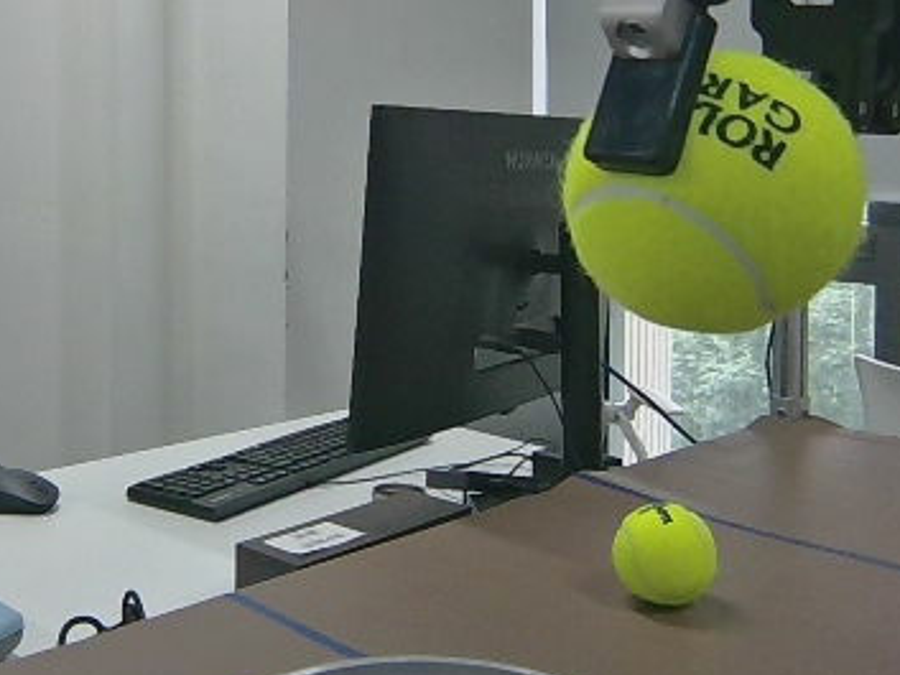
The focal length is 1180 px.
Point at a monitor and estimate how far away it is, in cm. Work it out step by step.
Location: (480, 309)
Endpoints: (478, 418), (499, 113)
Span in the image = sqrt((499 - 478)**2 + (418 - 113)**2) = 306 px
True span ~ 31.5 cm
Depth = focal length * true span / span in the image = 1180 * 31.5 / 306 = 121.5 cm
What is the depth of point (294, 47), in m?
2.498
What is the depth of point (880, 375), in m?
2.041
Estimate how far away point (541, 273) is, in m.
1.304
